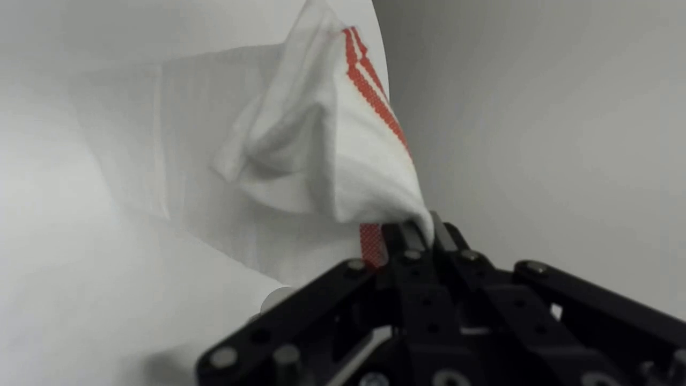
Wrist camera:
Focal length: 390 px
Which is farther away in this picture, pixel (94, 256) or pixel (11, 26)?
Pixel (94, 256).
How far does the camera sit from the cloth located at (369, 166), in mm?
Roughly 147 millimeters.
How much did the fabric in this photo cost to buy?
I can't tell its price from a photo.
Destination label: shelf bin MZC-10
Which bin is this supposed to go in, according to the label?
Bin MZC-10
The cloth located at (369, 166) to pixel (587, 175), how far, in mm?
Roughly 732 millimeters.
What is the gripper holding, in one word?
Cloth
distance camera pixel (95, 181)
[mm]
Roughly 487 millimeters.
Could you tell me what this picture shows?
A black robotic gripper is up close to a white cloth with red stripes, against a plain pale background.
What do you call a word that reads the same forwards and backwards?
It's called a palindrome.
